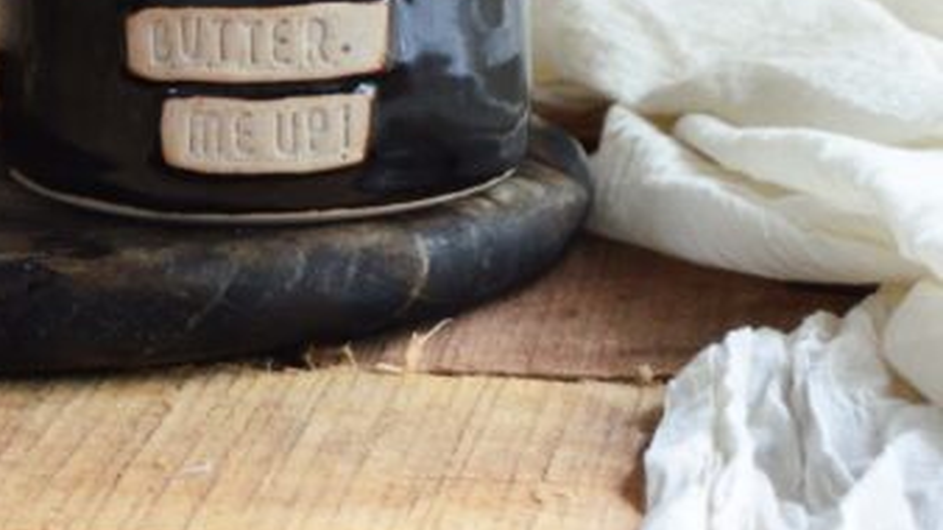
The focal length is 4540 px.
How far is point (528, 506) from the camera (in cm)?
82.0
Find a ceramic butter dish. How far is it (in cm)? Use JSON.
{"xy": [263, 43], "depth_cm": 89.9}
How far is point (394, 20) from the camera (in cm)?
90.6
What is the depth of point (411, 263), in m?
0.894
